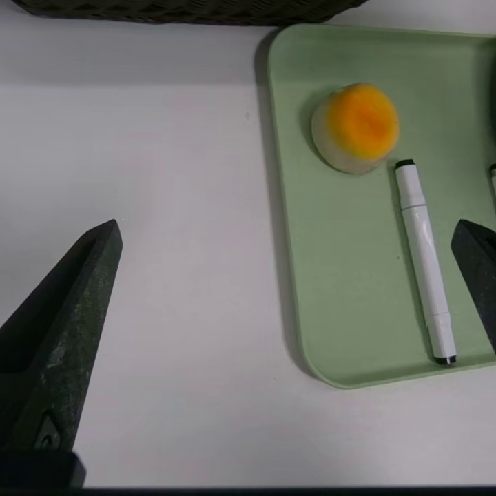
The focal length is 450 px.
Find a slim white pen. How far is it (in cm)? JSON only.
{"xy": [414, 211], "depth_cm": 33.1}
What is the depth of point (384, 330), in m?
0.324
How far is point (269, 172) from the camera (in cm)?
32.4
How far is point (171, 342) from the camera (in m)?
0.291
